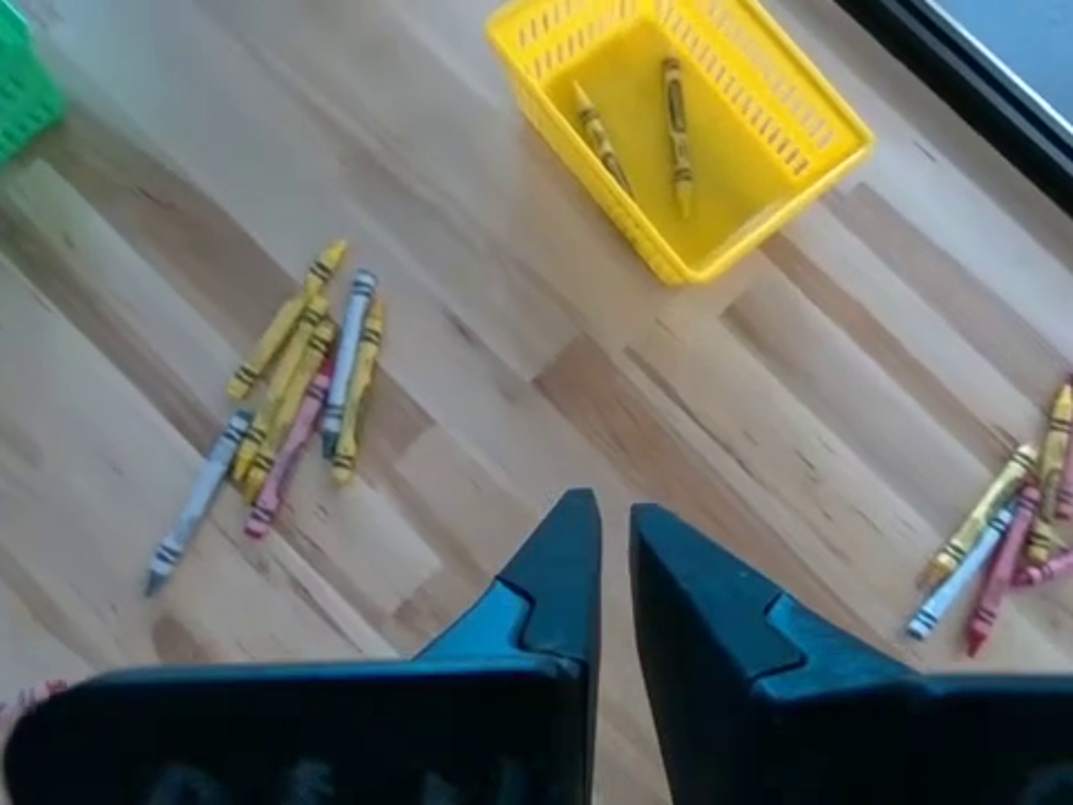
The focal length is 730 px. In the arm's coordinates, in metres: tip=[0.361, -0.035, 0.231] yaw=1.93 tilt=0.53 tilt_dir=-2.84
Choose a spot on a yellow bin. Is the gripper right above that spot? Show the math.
Yellow bin: at (680, 133)
Spot straight below the gripper: (568, 528)
Gap right in the image ≈ 0.057 m
Gap up in the image ≈ 0.200 m
Image right, in the arm's axes = (cos(yaw), sin(yaw)) = (cos(1.93), sin(1.93)) = (-0.352, 0.936)
Image up, in the arm's axes = (-sin(yaw), cos(yaw)) = (-0.936, -0.352)
Move = gap right * image right + gap up * image up = 0.057 * (-0.352, 0.936) + 0.200 * (-0.936, -0.352) = (-0.207, -0.017) m
Target = tip + move = (0.361, -0.035) + (-0.207, -0.017) = (0.154, -0.052) m
Length of the move = sqrt((-0.207)^2 + (-0.017)^2) = 0.208 m
Lined up (within 0.02 m)? 0.208 >= 0.02, so no
